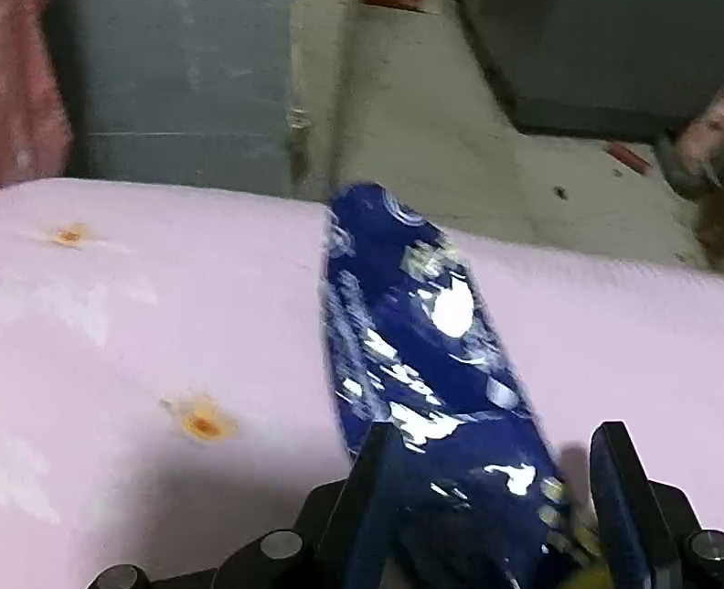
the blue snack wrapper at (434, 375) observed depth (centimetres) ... 12.5
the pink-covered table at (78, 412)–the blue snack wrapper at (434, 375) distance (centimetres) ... 8.5
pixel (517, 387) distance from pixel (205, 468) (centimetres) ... 7.4
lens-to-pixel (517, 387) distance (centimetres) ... 12.6
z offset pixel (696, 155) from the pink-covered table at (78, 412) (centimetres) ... 81.4
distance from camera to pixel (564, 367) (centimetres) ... 14.1
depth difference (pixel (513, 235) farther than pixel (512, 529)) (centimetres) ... 76.1
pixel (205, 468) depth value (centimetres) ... 11.8
